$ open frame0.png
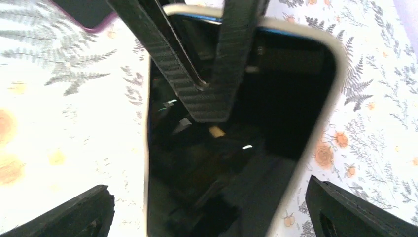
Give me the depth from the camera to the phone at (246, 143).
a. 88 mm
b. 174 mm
a
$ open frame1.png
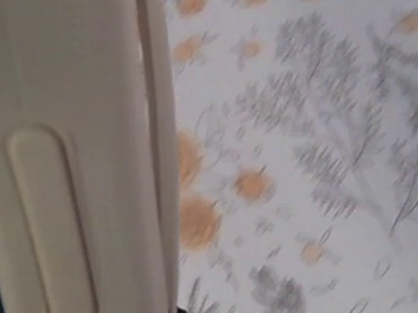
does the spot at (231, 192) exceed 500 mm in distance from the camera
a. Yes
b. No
b
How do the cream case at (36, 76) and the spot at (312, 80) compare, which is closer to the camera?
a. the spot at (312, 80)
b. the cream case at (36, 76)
b
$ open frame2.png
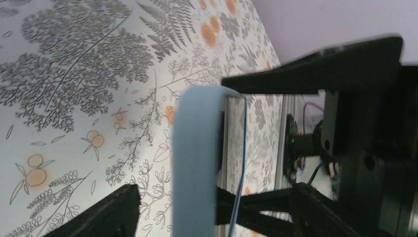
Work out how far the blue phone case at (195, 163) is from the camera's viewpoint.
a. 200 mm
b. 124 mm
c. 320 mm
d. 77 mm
d
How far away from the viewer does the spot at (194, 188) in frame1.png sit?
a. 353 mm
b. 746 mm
a
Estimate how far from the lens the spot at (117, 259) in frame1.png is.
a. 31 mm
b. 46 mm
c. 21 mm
b
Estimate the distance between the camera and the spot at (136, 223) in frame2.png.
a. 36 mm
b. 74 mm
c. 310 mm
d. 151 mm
b
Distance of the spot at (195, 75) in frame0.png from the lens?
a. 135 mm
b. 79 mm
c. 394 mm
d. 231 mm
b
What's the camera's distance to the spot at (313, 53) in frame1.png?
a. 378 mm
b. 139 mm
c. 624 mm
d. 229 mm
a
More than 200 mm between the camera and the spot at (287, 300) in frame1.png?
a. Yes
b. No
a
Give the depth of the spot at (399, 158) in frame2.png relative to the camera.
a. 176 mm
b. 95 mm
b
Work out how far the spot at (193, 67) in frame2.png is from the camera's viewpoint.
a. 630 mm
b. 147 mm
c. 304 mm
c
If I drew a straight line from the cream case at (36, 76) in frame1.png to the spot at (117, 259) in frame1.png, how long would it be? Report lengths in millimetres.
15 mm.
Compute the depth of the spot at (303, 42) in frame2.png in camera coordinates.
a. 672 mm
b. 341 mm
a
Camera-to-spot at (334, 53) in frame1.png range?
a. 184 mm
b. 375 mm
b
